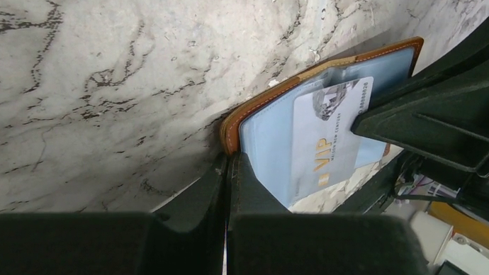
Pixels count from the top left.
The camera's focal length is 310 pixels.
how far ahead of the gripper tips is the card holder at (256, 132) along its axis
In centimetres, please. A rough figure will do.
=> 1 cm.
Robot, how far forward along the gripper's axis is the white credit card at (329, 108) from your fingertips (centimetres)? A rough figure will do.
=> 4 cm.
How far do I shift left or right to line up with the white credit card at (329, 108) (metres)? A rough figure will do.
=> 0.06 m to the right.
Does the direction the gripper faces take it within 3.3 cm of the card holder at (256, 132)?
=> Yes.
